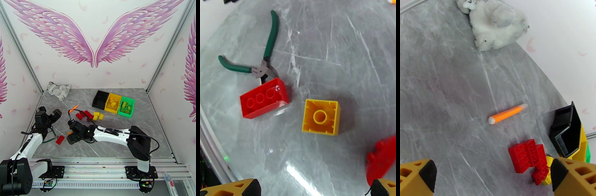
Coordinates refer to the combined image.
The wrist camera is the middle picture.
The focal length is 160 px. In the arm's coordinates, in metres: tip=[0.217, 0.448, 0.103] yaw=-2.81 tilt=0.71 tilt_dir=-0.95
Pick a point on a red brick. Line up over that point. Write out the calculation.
Red brick: pixel (264, 98)
Going straight down, the gripper lands at: (334, 166)
Offset right in the image ≈ -0.081 m
Offset up in the image ≈ 0.083 m
Image right, in the arm's axes = (cos(yaw), sin(yaw)) = (cos(-2.81), sin(-2.81)) = (-0.946, -0.326)
Image up, in the arm's axes = (-sin(yaw), cos(yaw)) = (0.326, -0.946)
Move = offset right × image right + offset up × image up = -0.081 × (-0.946, -0.326) + 0.083 × (0.326, -0.946) = (0.104, -0.052) m
New position = tip + move = (0.217, 0.448) + (0.104, -0.052) = (0.321, 0.396) m
Distance to move = √(0.104² + (-0.052)²) = 0.116 m
Lined up before moving (within 0.02 m)? 0.116 ≥ 0.02, so no
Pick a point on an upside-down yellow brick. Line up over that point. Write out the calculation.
Upside-down yellow brick: pixel (321, 117)
Going straight down, the gripper lands at: (334, 166)
Offset right in the image ≈ -0.007 m
Offset up in the image ≈ 0.054 m
Image right, in the arm's axes = (cos(yaw), sin(yaw)) = (cos(-2.81), sin(-2.81)) = (-0.946, -0.326)
Image up, in the arm's axes = (-sin(yaw), cos(yaw)) = (0.326, -0.946)
Move = offset right × image right + offset up × image up = -0.007 × (-0.946, -0.326) + 0.054 × (0.326, -0.946) = (0.024, -0.049) m
New position = tip + move = (0.217, 0.448) + (0.024, -0.049) = (0.241, 0.399) m
Distance to move = √(0.024² + (-0.049)²) = 0.055 m
Lined up before moving (within 0.02 m)? 0.055 ≥ 0.02, so no
